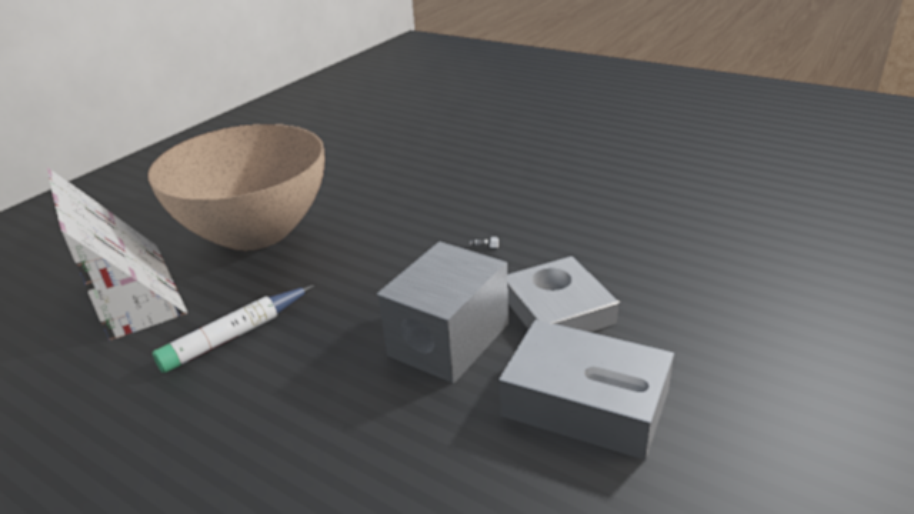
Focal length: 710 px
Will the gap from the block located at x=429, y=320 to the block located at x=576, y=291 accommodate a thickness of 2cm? No
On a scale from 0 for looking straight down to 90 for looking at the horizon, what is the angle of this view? Approx. 57 degrees
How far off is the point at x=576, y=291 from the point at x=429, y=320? Approx. 13cm
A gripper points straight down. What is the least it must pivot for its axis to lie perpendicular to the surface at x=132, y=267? Approx. 59 degrees
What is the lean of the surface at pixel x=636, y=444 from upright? Approx. 0 degrees
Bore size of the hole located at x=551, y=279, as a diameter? Approx. 3cm
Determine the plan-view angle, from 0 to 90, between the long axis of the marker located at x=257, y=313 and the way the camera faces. Approx. 51 degrees
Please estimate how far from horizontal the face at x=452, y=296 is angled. Approx. 0 degrees
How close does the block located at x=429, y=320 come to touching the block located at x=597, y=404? Approx. 4cm
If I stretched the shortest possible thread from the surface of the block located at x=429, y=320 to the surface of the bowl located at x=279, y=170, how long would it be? Approx. 15cm
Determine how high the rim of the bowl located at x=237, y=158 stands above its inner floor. Approx. 7cm
